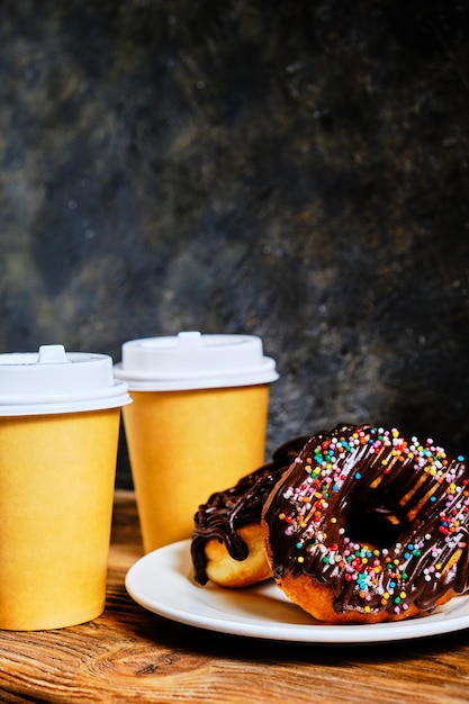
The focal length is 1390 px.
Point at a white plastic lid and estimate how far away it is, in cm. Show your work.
Pixel: (195, 362)
Opposite edges: (115, 366), (273, 360)
Apparent size = √((273 − 115)² + (366 − 360)²) = 158 px
Physical size ≈ 8.4 cm
Depth = focal length × physical size ÷ apparent size = 1390 × 8.4 ÷ 158 = 73.9 cm
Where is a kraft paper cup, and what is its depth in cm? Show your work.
Pixel: (191, 424)
Opposite edges: (155, 548), (216, 336)
Apparent size = √((216 − 155)² + (548 − 336)²) = 221 px
Physical size ≈ 11.8 cm
Depth = focal length × physical size ÷ apparent size = 1390 × 11.8 ÷ 221 = 74.2 cm
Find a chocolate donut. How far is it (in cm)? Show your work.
Pixel: (237, 526)
Opposite edges: (204, 584), (296, 438)
Apparent size = √((296 − 204)² + (584 − 438)²) = 173 px
Physical size ≈ 8.3 cm
Depth = focal length × physical size ÷ apparent size = 1390 × 8.3 ÷ 173 = 66.7 cm
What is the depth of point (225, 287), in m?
0.926
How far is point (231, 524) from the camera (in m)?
0.658
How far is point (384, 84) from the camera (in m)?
0.864
